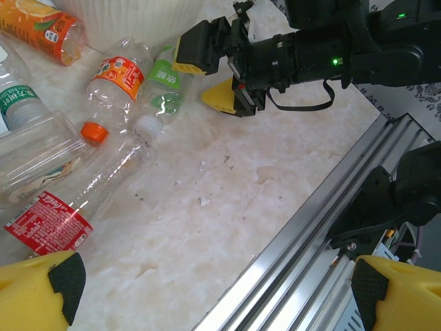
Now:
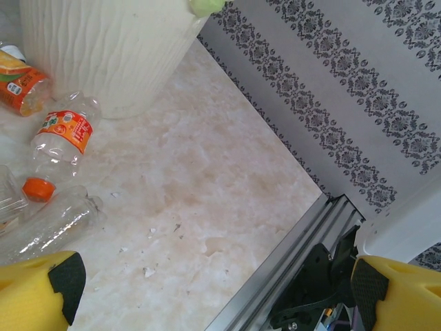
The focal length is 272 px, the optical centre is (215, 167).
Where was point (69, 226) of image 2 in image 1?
[124, 161]
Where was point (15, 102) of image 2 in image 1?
[55, 51]
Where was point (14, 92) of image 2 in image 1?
[52, 39]
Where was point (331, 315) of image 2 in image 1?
[392, 236]
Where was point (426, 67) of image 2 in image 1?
out of view
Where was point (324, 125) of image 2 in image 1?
hidden
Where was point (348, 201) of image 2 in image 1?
[412, 120]
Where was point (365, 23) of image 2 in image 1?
out of view
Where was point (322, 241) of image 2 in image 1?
[382, 164]
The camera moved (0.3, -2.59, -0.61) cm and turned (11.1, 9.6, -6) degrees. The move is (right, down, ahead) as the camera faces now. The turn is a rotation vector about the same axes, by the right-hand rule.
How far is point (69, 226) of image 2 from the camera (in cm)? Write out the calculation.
In image 1: (124, 161)
Lens distortion: small
Corrected for the turn = (124, 161) rotated by (-11.1, -9.6, 6) degrees = (67, 203)
Parallax in y = 203 − 226 = -23 px
Pixels from centre = 203 − 167 = 36 px
Depth = (focal length × move down − pixels from centre × move ahead) ÷ parallax = (272 × (-2.59) − 36 × (-0.61)) ÷ (-23) = (-704.48 − (-21.96)) ÷ (-23) = -682.52 ÷ (-23) = 29.7 cm
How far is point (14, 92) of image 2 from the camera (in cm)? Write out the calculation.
In image 1: (52, 39)
Lens distortion: small
Corrected for the turn = (52, 39) rotated by (-11.1, -9.6, 6) degrees = (12, 69)
Parallax in y = 69 − 92 = -23 px
Pixels from centre = 69 − 167 = -98 px
Depth = (focal length × move down − pixels from centre × move ahead) ÷ parallax = (272 × (-2.59) − (-98) × (-0.61)) ÷ (-23) = (-704.48 − 59.78) ÷ (-23) = -764.26 ÷ (-23) = 33.2 cm
